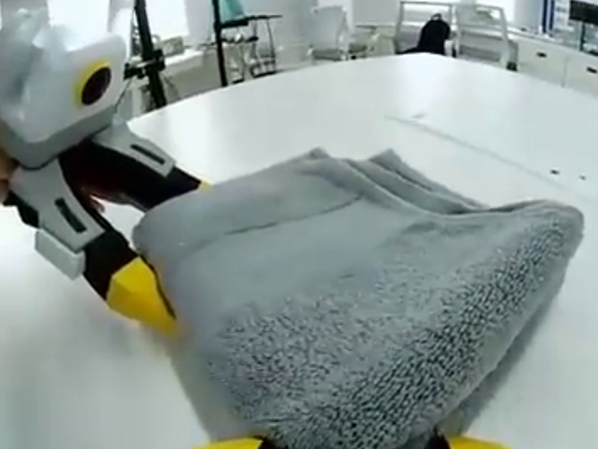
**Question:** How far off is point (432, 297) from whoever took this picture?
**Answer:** About 4.3in.

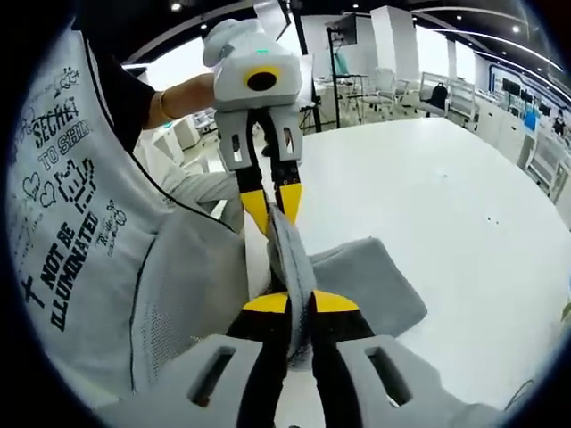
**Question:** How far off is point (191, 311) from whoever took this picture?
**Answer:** About 9.6in.

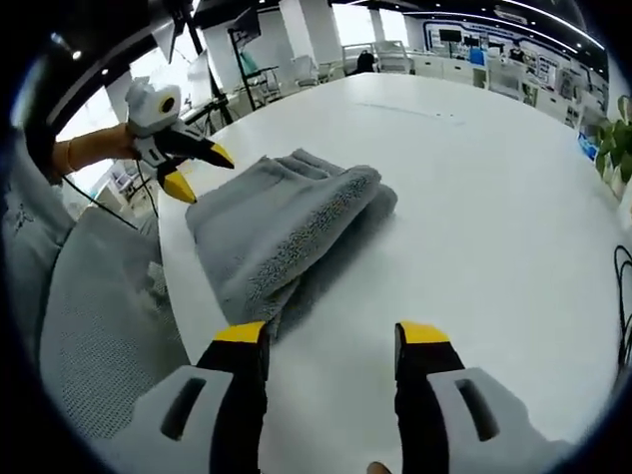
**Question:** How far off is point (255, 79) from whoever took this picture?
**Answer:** About 73.7in.

